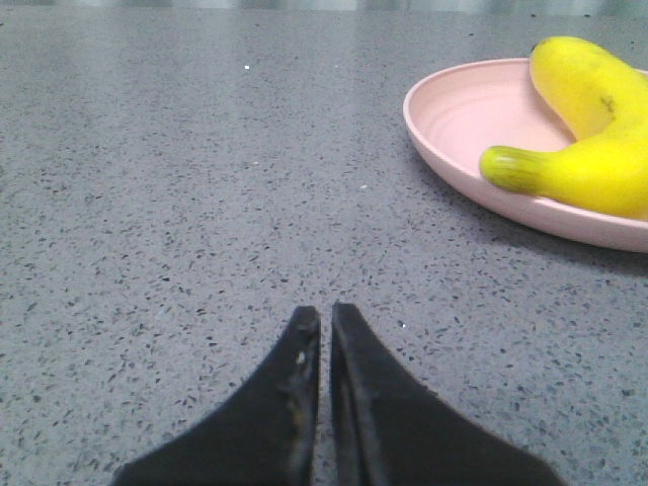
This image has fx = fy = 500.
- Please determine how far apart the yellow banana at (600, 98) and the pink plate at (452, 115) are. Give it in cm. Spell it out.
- eight centimetres
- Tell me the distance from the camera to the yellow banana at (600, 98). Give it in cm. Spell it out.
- twenty-five centimetres
